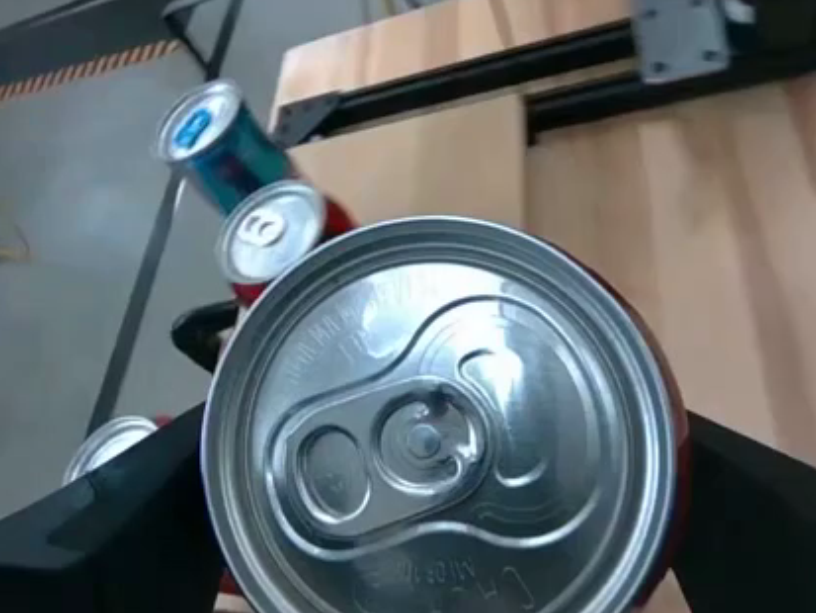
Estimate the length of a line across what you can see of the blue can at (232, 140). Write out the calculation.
Actual size ~ 4.4 cm
Opposite edges: (188, 174), (258, 122)
Size in pixels = sqrt((258 - 188)**2 + (174 - 122)**2) = 87 px
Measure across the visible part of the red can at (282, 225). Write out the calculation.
Actual size ~ 5.6 cm
Opposite edges: (223, 270), (323, 195)
Size in pixels = sqrt((323 - 223)**2 + (270 - 195)**2) = 125 px
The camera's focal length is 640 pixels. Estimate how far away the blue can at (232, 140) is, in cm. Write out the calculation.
Distance = focal length * actual size / size in pixels = 640 * 4.4 / 87 = 32.4 cm
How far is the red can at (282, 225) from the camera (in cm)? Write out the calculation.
Distance = focal length * actual size / size in pixels = 640 * 5.6 / 125 = 28.7 cm
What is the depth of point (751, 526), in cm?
7.5
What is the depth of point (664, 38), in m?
0.435
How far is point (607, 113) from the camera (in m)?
0.450
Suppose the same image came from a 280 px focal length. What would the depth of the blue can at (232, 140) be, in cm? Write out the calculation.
Distance = focal length * actual size / size in pixels = 280 * 4.4 / 87 = 14.2 cm
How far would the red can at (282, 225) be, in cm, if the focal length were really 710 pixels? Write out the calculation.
Distance = focal length * actual size / size in pixels = 710 * 5.6 / 125 = 31.8 cm
